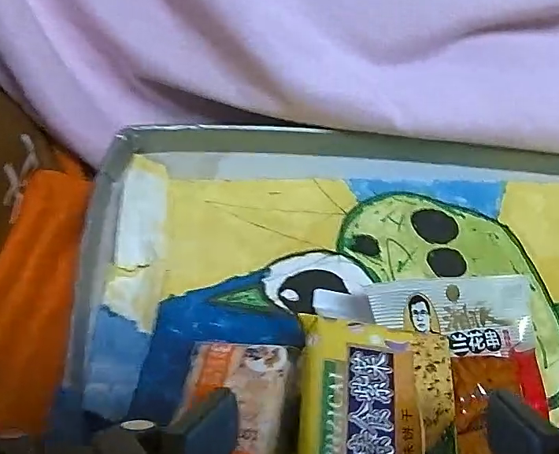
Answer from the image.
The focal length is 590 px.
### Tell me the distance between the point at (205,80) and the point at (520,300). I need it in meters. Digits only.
0.178

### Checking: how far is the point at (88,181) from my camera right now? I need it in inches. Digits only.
10.8

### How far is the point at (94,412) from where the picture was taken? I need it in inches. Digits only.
7.4

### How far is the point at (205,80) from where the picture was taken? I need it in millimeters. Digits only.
271

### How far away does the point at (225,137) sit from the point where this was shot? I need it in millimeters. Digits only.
285

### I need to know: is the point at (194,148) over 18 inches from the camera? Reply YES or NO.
NO.

